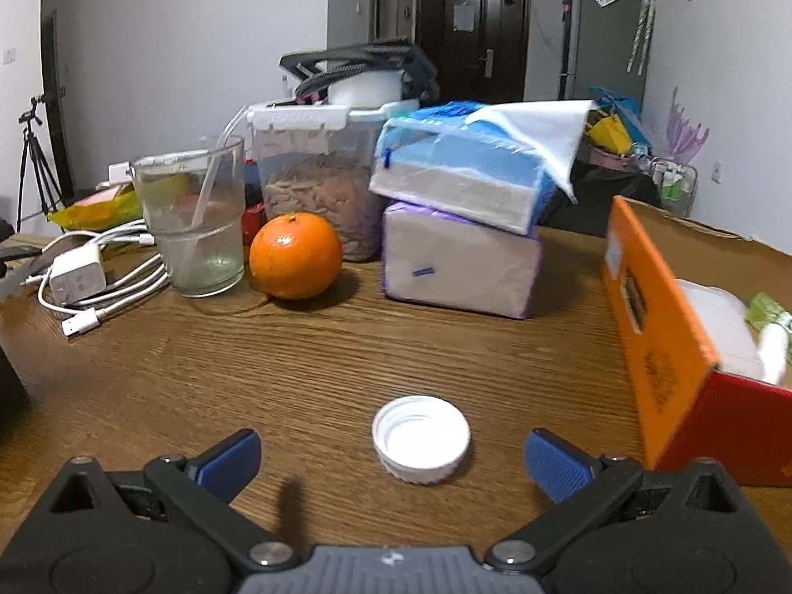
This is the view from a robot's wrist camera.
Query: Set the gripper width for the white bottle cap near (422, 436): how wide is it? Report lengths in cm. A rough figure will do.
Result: ~4 cm
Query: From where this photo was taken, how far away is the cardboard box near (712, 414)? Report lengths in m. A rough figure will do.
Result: ~0.13 m
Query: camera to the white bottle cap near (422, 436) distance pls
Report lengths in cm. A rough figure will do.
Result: ~17 cm
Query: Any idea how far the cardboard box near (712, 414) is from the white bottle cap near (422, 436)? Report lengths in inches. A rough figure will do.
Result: ~5 in
